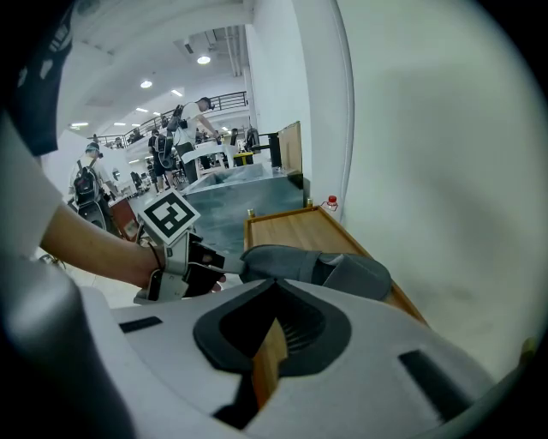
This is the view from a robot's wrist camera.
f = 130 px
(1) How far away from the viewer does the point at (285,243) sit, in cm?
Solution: around 36.7 centimeters
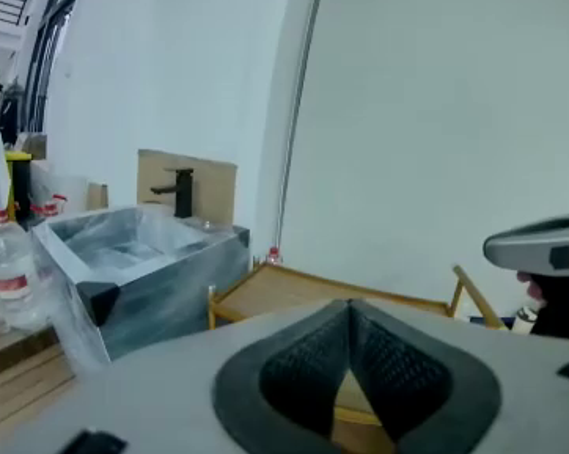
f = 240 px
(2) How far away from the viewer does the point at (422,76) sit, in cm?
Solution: around 63.4 centimeters
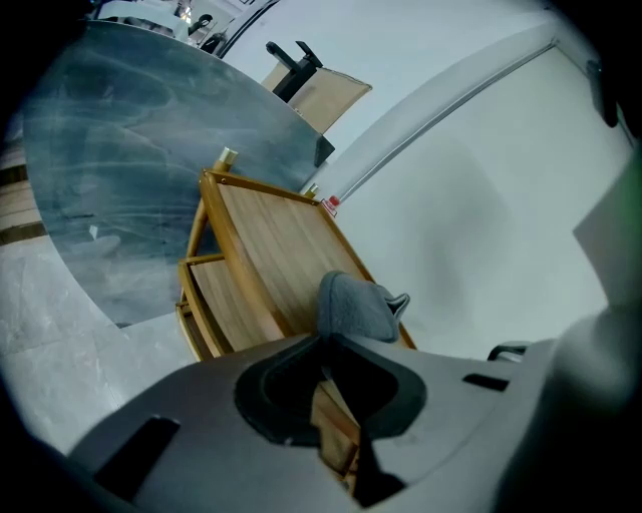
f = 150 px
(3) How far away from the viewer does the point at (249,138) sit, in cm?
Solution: around 18.6 centimeters
